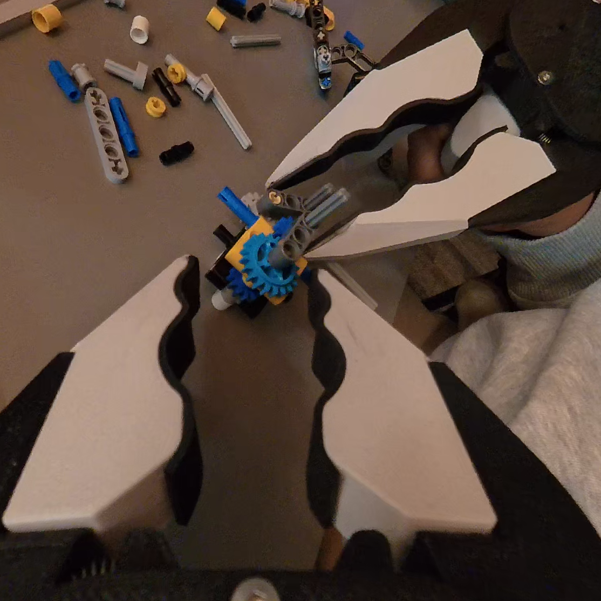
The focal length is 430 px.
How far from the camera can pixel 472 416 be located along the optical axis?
8.3cm

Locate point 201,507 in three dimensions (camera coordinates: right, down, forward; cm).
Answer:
(-3.2, 6.6, 13.4)

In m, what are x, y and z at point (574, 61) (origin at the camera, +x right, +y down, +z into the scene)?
(0.105, -0.092, 0.181)

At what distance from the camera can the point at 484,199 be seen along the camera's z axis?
0.576ft

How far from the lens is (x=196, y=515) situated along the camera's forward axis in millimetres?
132

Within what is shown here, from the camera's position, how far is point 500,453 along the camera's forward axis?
2.99 inches

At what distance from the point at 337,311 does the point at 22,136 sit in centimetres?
12.2

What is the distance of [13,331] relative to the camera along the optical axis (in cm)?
11.8

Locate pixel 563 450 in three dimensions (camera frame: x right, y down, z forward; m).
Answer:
(0.091, 0.053, 0.160)

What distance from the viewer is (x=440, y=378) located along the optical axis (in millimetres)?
91

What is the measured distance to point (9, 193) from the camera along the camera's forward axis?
0.429 ft

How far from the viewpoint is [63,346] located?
0.410 feet

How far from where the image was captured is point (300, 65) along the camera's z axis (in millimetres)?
261
